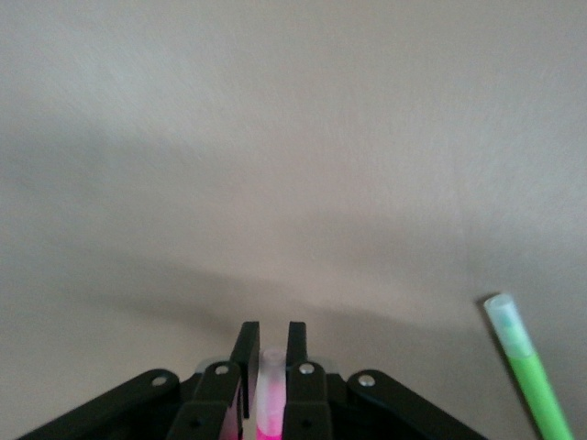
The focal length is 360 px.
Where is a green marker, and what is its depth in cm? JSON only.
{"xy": [502, 311], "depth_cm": 20.5}
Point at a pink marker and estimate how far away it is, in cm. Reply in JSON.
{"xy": [270, 393], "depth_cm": 15.2}
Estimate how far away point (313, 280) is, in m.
0.22
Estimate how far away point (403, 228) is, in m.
0.21
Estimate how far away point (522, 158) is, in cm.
19.9
